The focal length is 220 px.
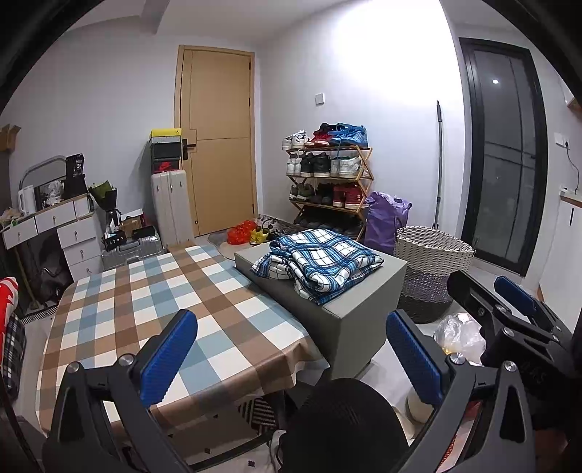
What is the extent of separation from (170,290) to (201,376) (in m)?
0.326

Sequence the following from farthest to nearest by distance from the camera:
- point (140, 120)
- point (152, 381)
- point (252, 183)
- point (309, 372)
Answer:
point (252, 183) > point (140, 120) > point (309, 372) > point (152, 381)

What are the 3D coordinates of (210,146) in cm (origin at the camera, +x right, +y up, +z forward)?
(-78.2, 100.3, 190.3)

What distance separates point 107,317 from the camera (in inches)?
16.17

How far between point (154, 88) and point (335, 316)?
88.12 inches

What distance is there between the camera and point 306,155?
142.8cm

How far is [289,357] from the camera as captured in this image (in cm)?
37.4

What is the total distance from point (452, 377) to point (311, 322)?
1.314ft

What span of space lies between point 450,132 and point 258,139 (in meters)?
1.836

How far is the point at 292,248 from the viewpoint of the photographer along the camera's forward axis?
1.707ft

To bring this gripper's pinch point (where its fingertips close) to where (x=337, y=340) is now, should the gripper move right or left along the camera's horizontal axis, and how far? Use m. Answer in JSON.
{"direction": "right", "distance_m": 0.090}

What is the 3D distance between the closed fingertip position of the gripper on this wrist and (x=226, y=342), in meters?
0.321

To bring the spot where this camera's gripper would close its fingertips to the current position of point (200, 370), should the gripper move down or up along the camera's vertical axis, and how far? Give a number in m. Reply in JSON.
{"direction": "down", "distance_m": 0.170}

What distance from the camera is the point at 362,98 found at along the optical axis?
1.222 m

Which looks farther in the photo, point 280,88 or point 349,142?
point 280,88

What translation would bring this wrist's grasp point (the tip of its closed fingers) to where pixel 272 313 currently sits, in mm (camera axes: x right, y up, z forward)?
(-42, -104, 347)

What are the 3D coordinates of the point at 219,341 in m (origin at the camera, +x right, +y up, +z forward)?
(-0.138, -0.175, 0.392)

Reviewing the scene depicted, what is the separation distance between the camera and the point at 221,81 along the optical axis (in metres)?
1.678

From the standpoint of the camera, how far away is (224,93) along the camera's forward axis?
175.9 cm

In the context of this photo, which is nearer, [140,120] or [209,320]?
[209,320]

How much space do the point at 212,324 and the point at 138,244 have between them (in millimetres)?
1169

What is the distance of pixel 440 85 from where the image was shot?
2.683 ft

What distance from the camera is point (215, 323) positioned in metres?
0.442

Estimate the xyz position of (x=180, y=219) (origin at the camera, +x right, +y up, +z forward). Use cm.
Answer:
(-85.6, 23.7, 158.2)

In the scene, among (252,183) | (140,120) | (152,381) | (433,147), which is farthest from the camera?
(252,183)

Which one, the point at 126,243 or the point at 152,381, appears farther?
the point at 126,243

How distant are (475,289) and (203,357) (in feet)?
1.332
